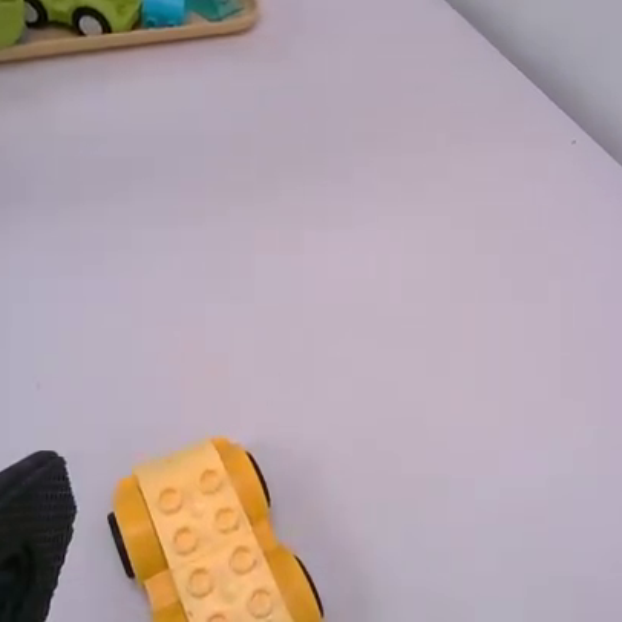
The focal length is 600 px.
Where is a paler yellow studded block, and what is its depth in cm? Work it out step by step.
Position in the image: (190, 521)
Edge pixels: (144, 583), (270, 524)
Span in pixels = √((270 − 144)² + (583 − 524)²) = 139 px
Physical span ≈ 5.1 cm
Depth = focal length × physical span / span in pixels = 600 × 5.1 / 139 = 22.0 cm
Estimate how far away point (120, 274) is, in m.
0.331
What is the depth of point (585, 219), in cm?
43.3
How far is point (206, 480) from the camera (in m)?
0.233
